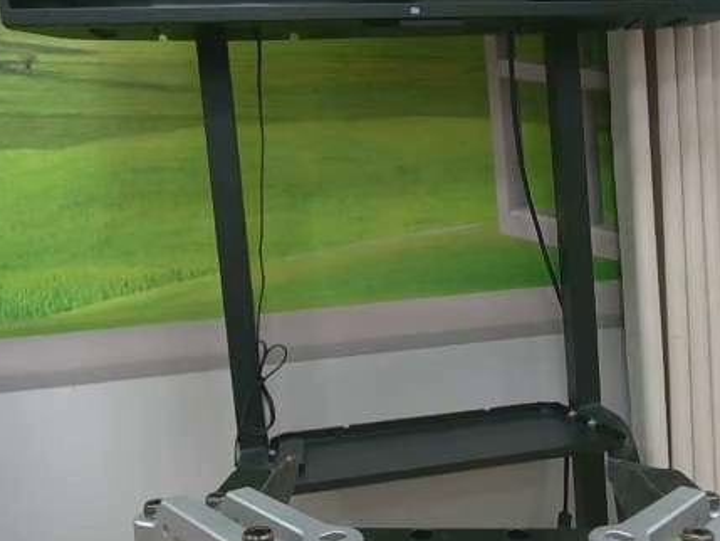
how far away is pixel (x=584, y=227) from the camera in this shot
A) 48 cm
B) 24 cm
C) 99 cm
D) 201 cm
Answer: C)
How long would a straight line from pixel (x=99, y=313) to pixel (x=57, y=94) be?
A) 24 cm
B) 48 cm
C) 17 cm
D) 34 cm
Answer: D)
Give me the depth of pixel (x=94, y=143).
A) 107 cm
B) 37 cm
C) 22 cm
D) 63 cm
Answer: A)
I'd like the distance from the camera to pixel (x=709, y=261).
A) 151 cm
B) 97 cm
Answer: B)
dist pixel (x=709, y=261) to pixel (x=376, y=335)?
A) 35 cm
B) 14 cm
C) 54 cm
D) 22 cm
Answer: C)
